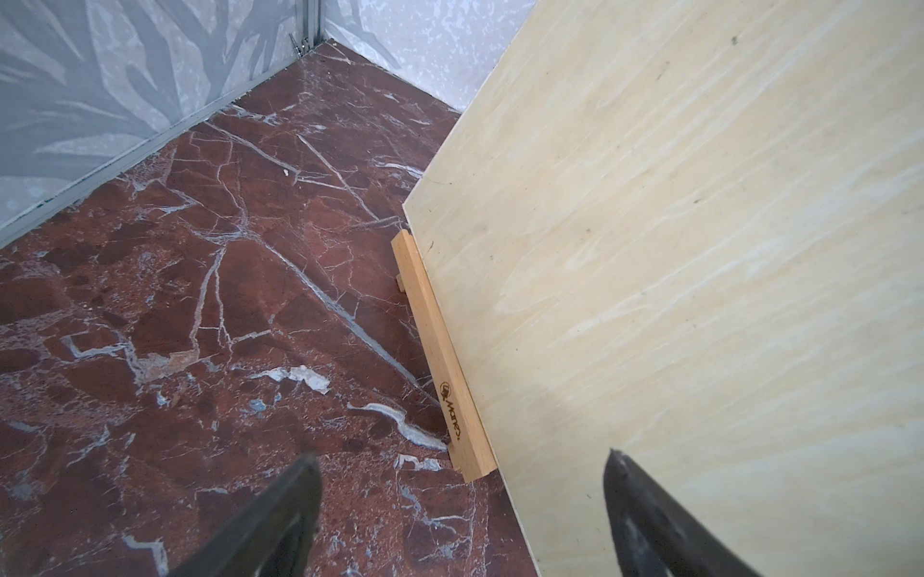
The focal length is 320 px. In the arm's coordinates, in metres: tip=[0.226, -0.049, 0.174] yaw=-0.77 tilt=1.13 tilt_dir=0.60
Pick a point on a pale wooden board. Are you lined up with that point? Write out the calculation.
Pale wooden board: at (469, 447)
Spot straight below the gripper: (365, 505)
Offset right in the image ≈ 0.056 m
Offset up in the image ≈ 0.030 m
Image right, in the arm's axes = (cos(yaw), sin(yaw)) = (cos(-0.77), sin(-0.77)) = (0.718, -0.696)
Image up, in the arm's axes = (-sin(yaw), cos(yaw)) = (0.696, 0.718)
Move = offset right * image right + offset up * image up = 0.056 * (0.718, -0.696) + 0.030 * (0.696, 0.718) = (0.061, -0.017) m
Target = tip + move = (0.226, -0.049) + (0.061, -0.017) = (0.287, -0.066) m
Length of the move = sqrt(0.061^2 + (-0.017)^2) = 0.063 m
Lined up (within 0.02 m)? 0.063 >= 0.02, so no
